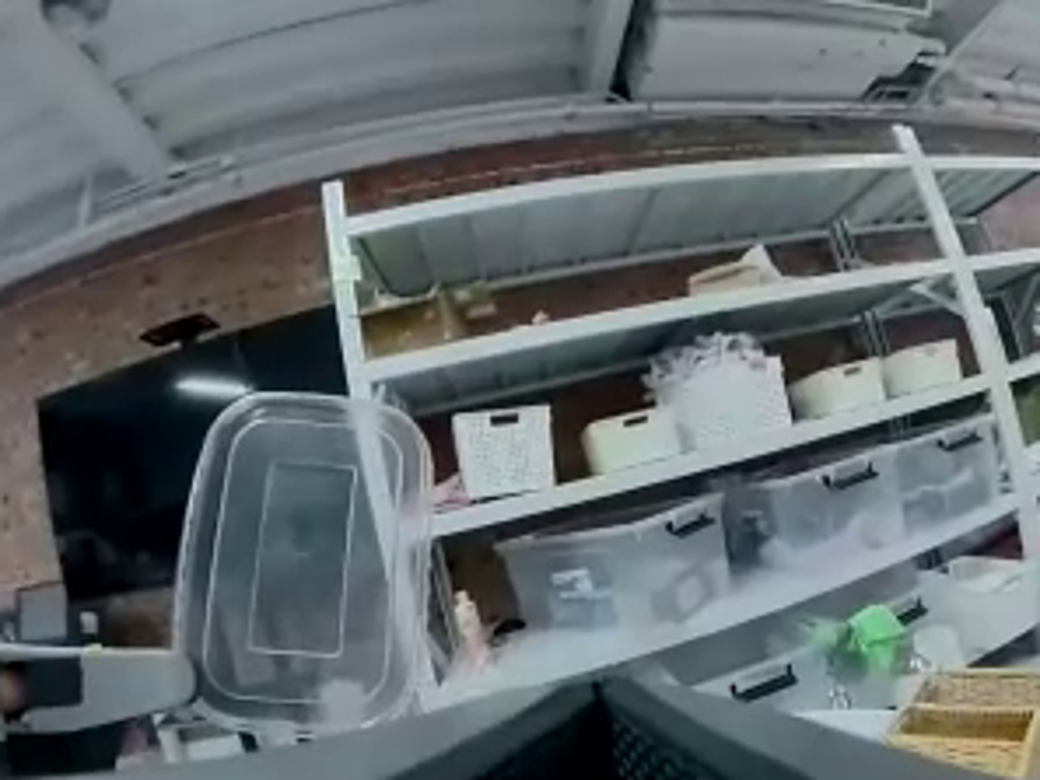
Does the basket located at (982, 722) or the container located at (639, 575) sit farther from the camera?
The container.

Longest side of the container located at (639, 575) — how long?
61.9 cm.

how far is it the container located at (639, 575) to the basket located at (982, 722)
96.0 cm.

